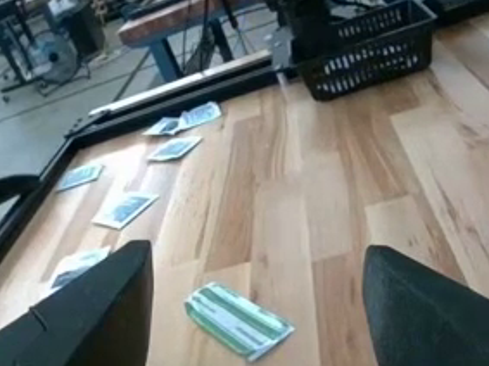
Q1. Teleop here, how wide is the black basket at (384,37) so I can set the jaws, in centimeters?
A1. 15 cm.

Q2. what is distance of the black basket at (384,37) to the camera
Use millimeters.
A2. 621 mm.

